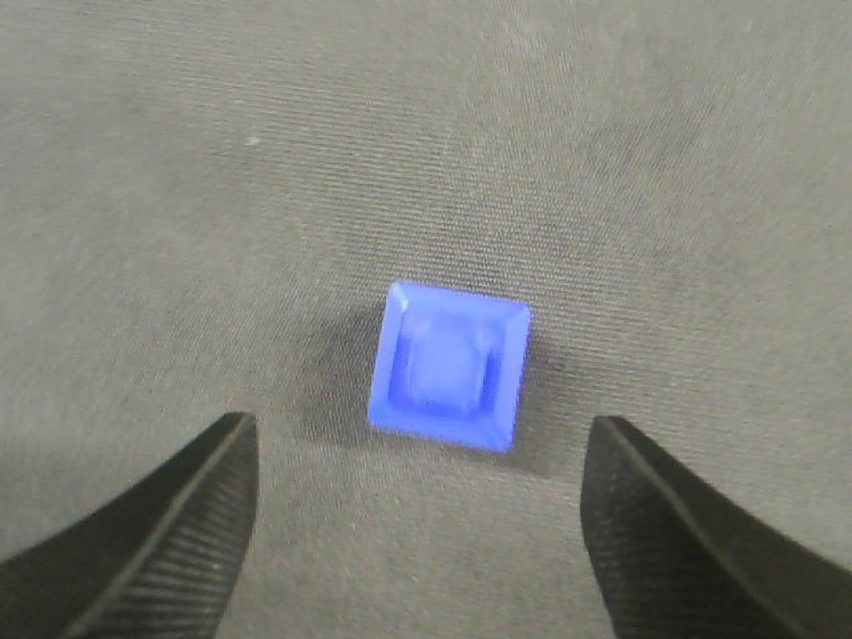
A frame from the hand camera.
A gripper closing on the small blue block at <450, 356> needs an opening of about 4.6 centimetres.
